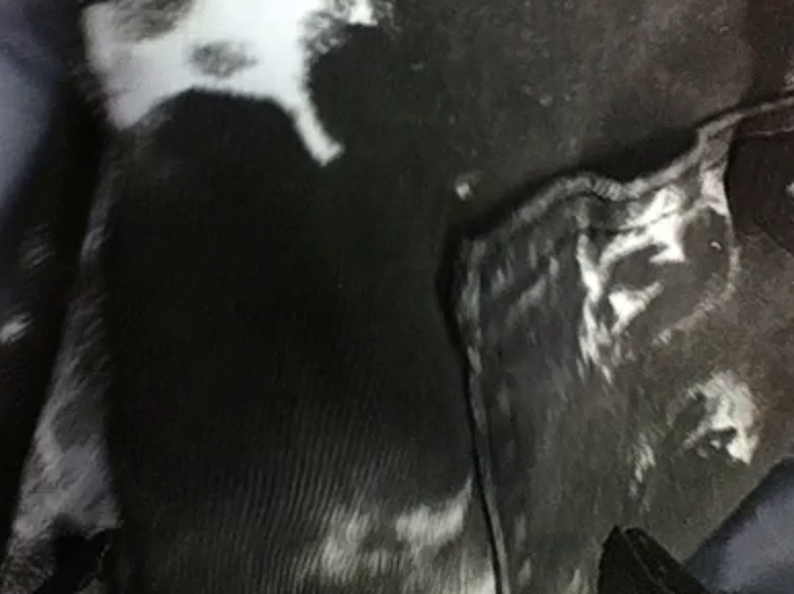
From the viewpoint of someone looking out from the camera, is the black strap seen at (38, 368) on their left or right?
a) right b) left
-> b) left
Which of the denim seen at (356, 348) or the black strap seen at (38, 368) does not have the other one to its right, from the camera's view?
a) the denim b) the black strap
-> a) the denim
